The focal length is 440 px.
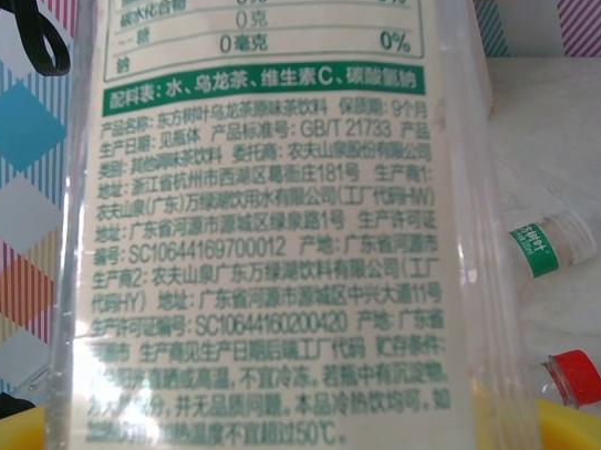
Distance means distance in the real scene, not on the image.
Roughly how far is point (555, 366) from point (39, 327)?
694mm

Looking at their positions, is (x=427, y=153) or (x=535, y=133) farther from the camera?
(x=535, y=133)

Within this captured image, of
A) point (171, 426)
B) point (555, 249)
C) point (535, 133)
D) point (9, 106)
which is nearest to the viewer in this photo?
point (171, 426)

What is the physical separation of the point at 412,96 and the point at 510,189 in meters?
0.431

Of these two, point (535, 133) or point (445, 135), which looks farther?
point (535, 133)

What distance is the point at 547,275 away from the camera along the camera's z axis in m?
0.358

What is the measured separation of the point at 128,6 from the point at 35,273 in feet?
2.244

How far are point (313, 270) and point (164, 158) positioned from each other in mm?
26

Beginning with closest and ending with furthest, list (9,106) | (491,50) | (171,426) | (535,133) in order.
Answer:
(171,426)
(535,133)
(9,106)
(491,50)

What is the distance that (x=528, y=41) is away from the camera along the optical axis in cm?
60.8

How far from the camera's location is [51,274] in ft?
2.106

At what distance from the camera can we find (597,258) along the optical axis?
1.141 ft

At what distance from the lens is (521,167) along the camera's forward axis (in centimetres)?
46.1

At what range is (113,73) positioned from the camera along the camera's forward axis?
6.4 cm

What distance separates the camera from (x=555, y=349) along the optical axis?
313 millimetres

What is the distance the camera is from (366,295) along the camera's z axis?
0.056 metres

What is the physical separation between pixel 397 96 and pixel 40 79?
62.9cm

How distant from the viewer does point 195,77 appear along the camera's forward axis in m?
0.062

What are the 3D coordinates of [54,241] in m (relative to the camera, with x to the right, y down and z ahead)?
(-0.365, 0.025, 0.628)

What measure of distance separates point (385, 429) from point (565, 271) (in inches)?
14.24

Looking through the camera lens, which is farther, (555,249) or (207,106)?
(555,249)

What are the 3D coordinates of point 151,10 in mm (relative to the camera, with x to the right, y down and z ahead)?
(-23, -33, 65)

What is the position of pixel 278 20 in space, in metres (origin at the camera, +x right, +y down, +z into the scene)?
(-0.003, -0.030, 0.064)
